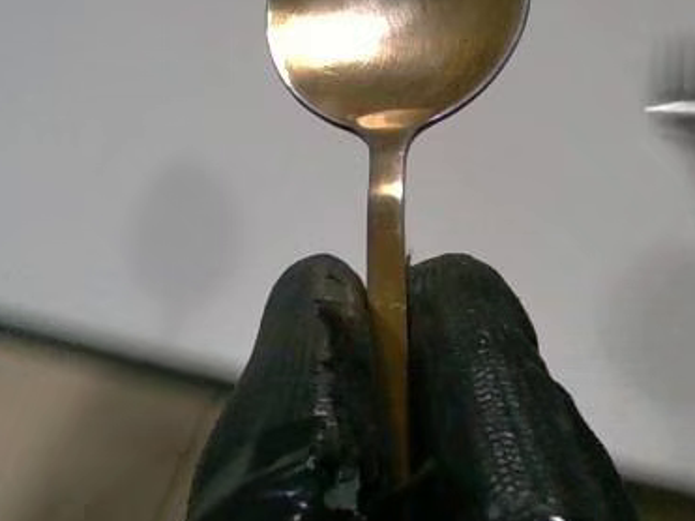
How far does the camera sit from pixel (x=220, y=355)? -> 0.245m.
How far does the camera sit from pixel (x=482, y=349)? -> 0.074m.
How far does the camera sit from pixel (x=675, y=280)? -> 0.262m.
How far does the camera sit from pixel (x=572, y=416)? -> 0.069m.
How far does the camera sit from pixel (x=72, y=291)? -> 0.264m.
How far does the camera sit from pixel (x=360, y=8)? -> 0.121m.
